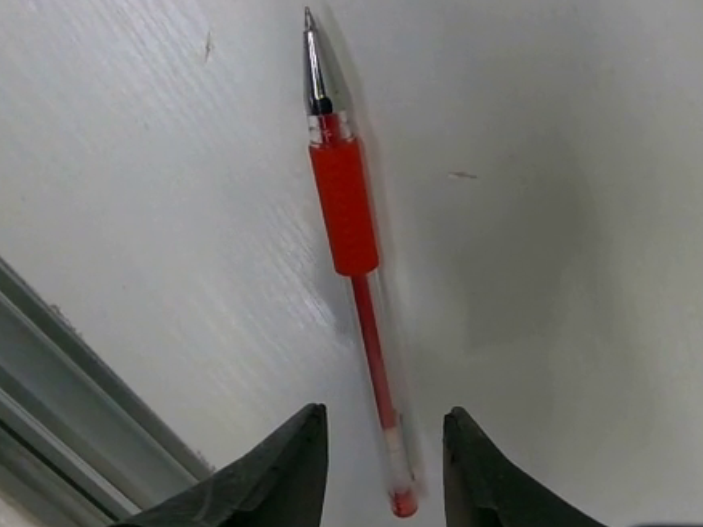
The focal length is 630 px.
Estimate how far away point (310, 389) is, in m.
0.174
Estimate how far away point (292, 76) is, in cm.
12.8
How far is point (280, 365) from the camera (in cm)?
16.9
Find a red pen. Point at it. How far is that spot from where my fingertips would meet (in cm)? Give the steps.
Where the fingertips would meet: pixel (382, 420), depth ≈ 14.9 cm
Red pen: pixel (341, 179), depth ≈ 13.1 cm
Forward = object depth - fingertip depth = 13.1 - 14.9 = -1.8 cm
Right of the fingertips ≈ -0.8 cm
Down from the fingertips ≈ -5.2 cm
Total distance = √(forward² + right² + down²) = √((-1.8)² + (-0.8)² + (-5.2)²) = 5.6 cm
